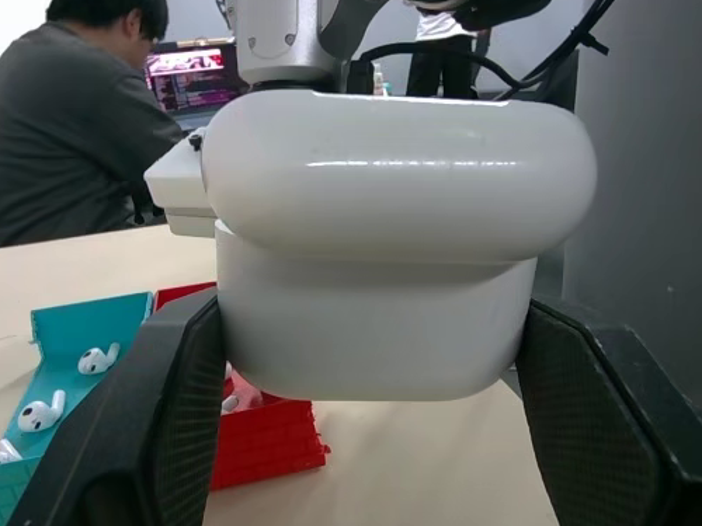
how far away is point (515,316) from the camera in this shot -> 9 centimeters from the camera.
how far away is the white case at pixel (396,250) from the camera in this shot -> 7 centimeters from the camera.
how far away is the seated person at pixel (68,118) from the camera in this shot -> 88 centimeters from the camera.
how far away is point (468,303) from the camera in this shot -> 8 centimeters from the camera.
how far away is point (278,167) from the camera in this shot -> 7 centimeters from the camera.
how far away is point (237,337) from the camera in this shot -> 9 centimeters from the camera.
